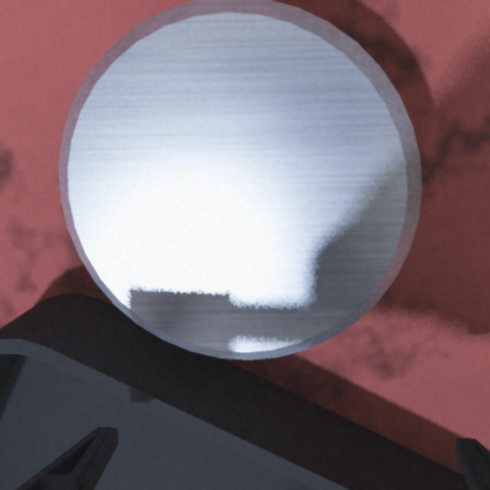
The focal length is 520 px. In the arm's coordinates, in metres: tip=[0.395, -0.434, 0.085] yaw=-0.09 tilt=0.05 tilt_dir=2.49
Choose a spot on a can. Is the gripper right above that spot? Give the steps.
Can: pixel (240, 178)
Where the gripper would land: (297, 355)
Gap right in the image ≈ -0.013 m
Gap up in the image ≈ 0.059 m
Image right, in the arm's axes = (cos(yaw), sin(yaw)) = (cos(-0.09), sin(-0.09)) = (0.996, -0.090)
Image up, in the arm's axes = (-sin(yaw), cos(yaw)) = (0.090, 0.996)
Move = gap right · image right + gap up · image up = -0.013 · (0.996, -0.090) + 0.059 · (0.090, 0.996) = (-0.008, 0.060) m
Goal = tip + move = (0.395, -0.434) + (-0.008, 0.060) = (0.387, -0.374) m
Distance to move = √((-0.008)² + 0.060²) = 0.061 m
Lined up (within 0.02 m)? 0.061 ≥ 0.02, so no
